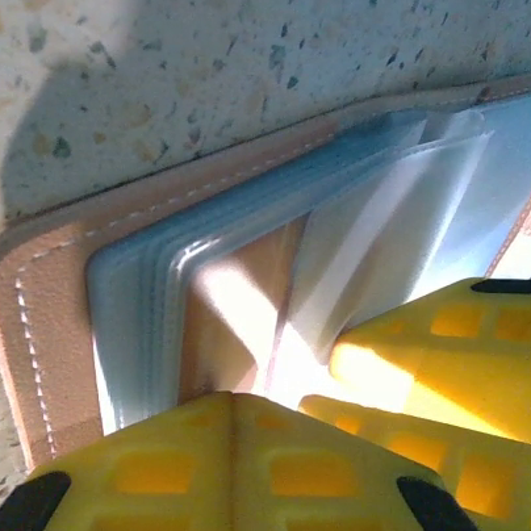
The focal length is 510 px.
- fingertip-to-tan-brown leather-like folding card holder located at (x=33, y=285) lateral offset (mm): left: 23
- viewer distance to the tan-brown leather-like folding card holder (mm): 60
